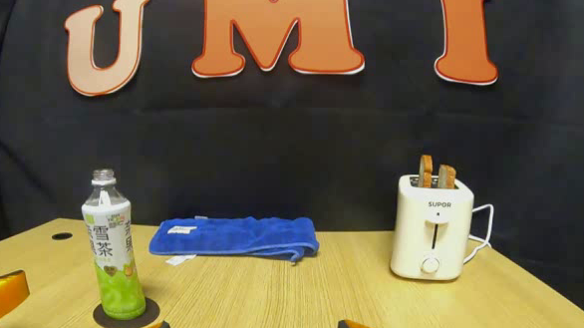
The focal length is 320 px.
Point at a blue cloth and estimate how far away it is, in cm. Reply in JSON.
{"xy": [259, 237], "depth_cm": 59.7}
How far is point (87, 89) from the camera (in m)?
0.71
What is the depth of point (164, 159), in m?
0.71
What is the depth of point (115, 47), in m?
0.67
